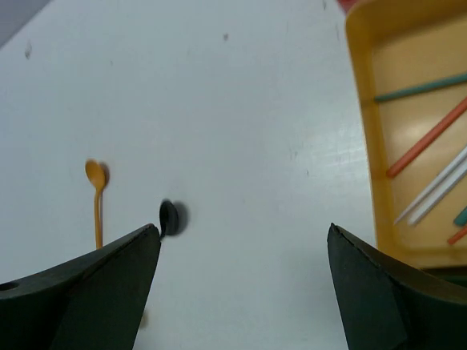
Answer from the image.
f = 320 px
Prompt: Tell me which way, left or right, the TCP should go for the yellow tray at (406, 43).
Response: Right

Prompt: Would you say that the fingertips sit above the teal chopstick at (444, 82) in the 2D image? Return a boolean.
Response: False

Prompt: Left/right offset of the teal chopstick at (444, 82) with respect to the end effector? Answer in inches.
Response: Right by 5.8 in

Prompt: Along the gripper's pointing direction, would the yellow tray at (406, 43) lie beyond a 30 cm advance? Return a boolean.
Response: False

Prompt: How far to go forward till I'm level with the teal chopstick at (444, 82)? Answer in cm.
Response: 13.3 cm

